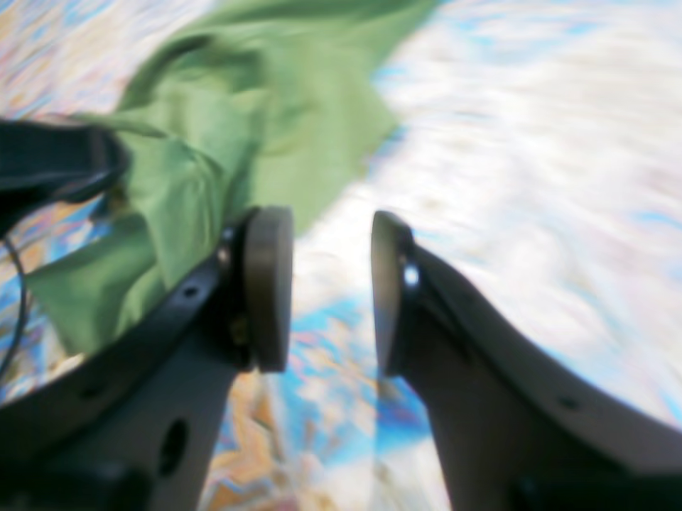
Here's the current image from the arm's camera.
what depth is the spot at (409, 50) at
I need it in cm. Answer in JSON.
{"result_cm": 27.3}
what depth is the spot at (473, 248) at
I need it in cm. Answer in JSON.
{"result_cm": 21.3}
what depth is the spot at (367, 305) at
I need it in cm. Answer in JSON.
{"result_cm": 21.9}
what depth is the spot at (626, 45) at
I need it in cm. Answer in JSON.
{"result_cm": 22.7}
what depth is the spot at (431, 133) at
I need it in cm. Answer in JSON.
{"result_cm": 24.5}
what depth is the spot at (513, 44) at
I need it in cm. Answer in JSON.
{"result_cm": 25.0}
